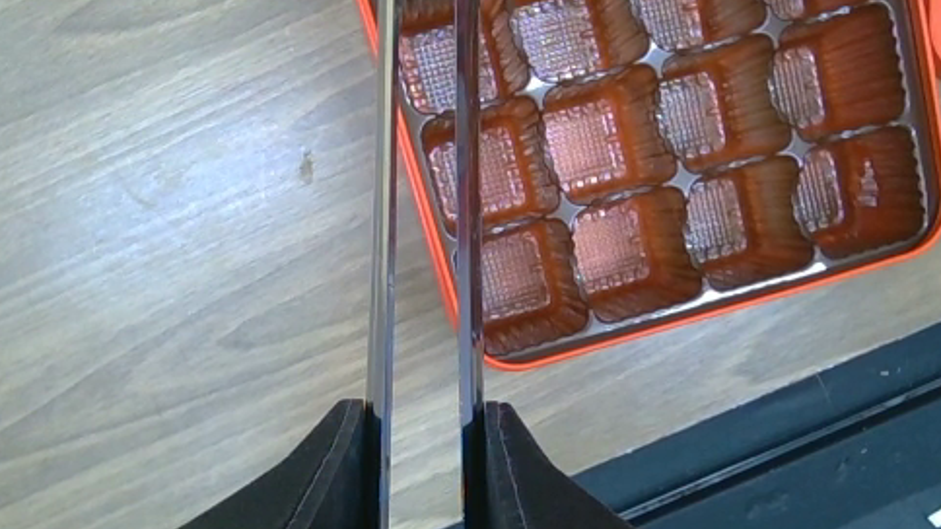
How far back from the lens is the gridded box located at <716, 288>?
10.7 inches
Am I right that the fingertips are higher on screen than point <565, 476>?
yes
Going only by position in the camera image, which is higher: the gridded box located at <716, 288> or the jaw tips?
the gridded box located at <716, 288>
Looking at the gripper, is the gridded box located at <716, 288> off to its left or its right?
right
